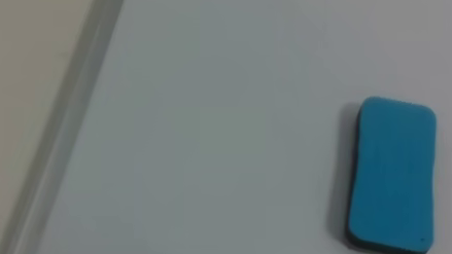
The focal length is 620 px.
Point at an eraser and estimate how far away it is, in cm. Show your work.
Pixel: (390, 207)
Edges: (353, 176), (433, 179)
Size in pixels = √((433 - 353)² + (179 - 176)²) = 80 px
Physical size ≈ 4.8 cm
Depth = focal length × physical size / size in pixels = 620 × 4.8 / 80 = 37.2 cm
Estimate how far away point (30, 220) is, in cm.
35.7
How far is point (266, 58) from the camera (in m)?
0.440
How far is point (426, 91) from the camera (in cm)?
43.5
